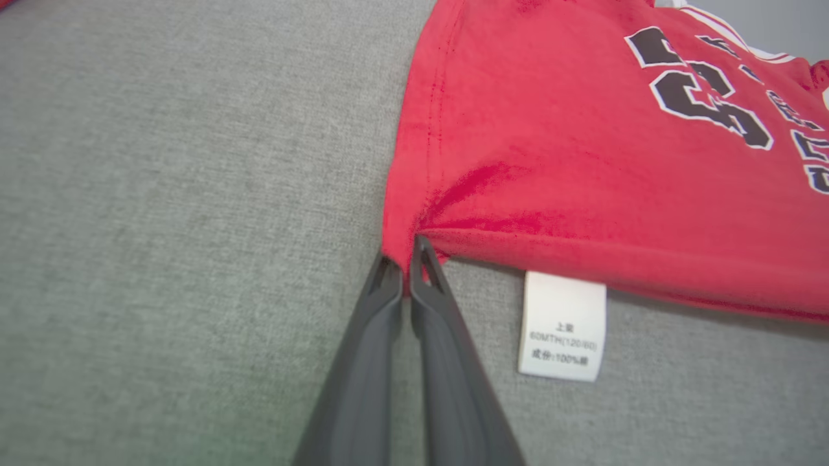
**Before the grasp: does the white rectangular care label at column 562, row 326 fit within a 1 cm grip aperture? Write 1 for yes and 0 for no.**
0

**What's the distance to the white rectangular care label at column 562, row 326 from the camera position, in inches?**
Approximately 3.9 in.

